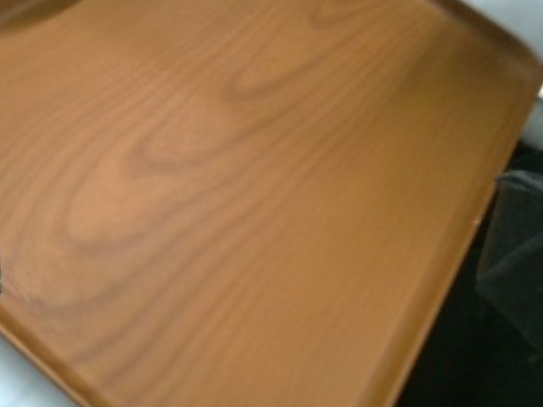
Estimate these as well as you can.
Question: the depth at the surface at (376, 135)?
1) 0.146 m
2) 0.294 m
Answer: 2)

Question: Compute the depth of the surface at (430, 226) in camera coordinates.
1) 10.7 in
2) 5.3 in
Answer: 1)

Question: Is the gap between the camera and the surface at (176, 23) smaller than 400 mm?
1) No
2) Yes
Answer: 2)

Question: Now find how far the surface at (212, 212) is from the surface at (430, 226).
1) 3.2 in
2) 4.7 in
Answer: 2)

